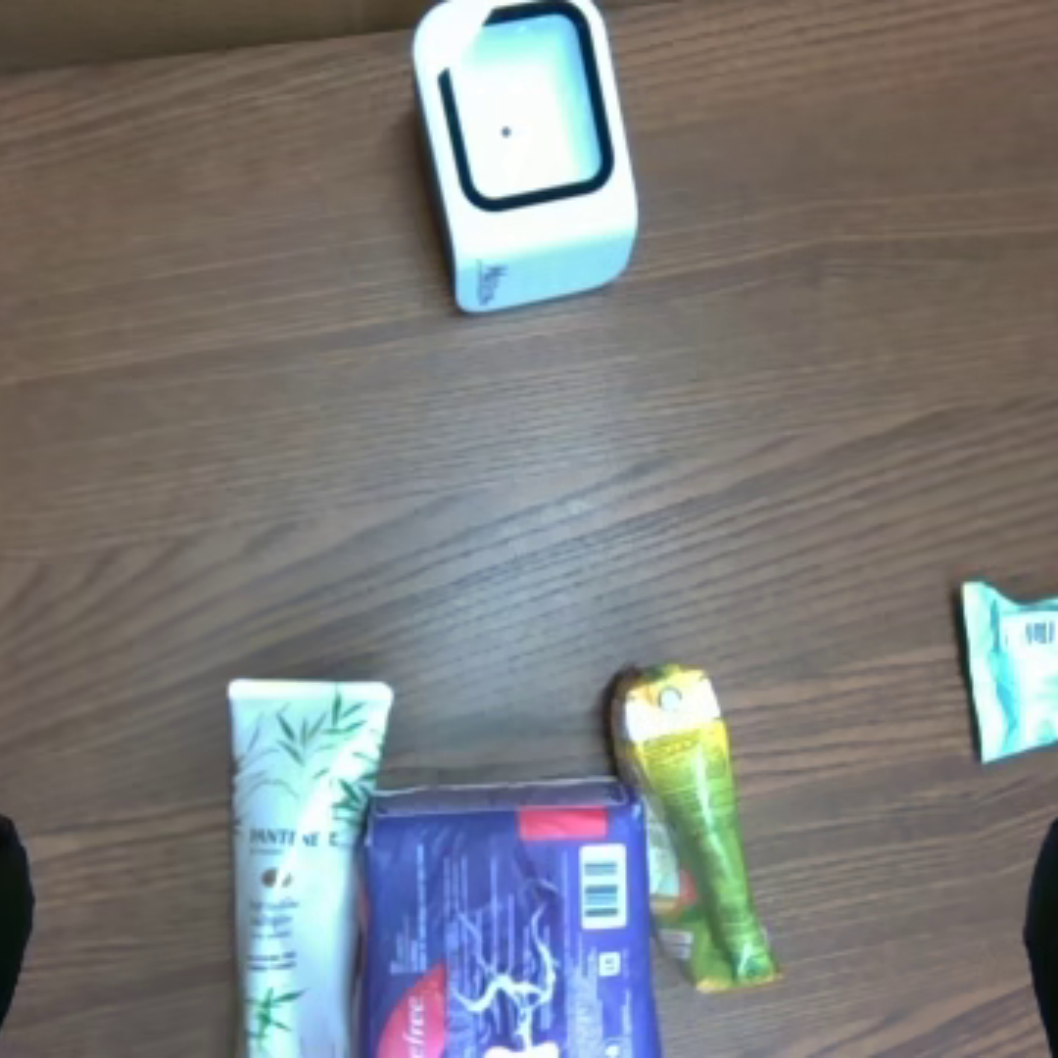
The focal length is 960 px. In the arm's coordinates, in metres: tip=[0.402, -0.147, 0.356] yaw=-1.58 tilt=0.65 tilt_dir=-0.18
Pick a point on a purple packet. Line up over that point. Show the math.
Purple packet: pixel (504, 865)
Going straight down, the gripper lands at: (411, 742)
Gap right in the image ≈ 0.037 m
Gap up in the image ≈ -0.048 m
Image right, in the arm's axes = (cos(yaw), sin(yaw)) = (cos(-1.58), sin(-1.58)) = (-0.009, -1.000)
Image up, in the arm's axes = (-sin(yaw), cos(yaw)) = (1.000, -0.009)
Move = gap right × image right + gap up × image up = 0.037 × (-0.009, -1.000) + (-0.048) × (1.000, -0.009) = (-0.048, -0.037) m
Target = tip + move = (0.402, -0.147) + (-0.048, -0.037) = (0.354, -0.184) m
Length of the move = √((-0.048)² + (-0.037)²) = 0.061 m
Lined up to begin with (within 0.02 m)? 0.061 ≥ 0.02, so no
